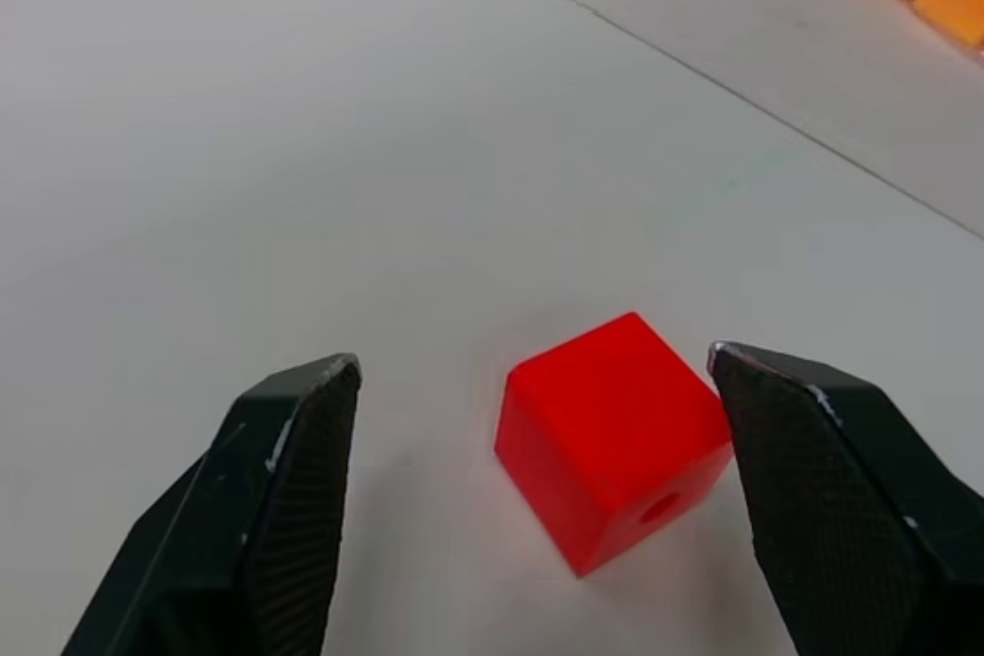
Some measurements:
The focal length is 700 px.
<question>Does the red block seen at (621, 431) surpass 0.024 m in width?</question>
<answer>yes</answer>
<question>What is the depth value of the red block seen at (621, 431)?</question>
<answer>0.100 m</answer>
